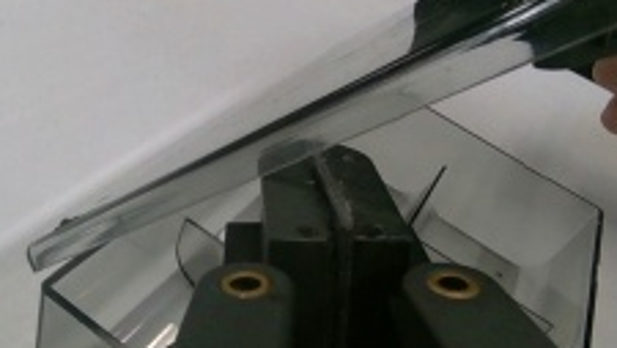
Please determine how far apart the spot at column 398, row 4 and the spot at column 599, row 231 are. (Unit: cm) About 31.1 cm, straight-line.
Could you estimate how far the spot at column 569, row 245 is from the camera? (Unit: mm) Around 253 mm.
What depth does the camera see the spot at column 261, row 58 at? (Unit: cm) It's 33.8 cm away.
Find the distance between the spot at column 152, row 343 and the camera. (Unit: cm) About 17.5 cm from the camera.
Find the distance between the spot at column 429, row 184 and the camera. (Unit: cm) Somewhere near 27.3 cm.
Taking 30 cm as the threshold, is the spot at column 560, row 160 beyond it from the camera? Yep.
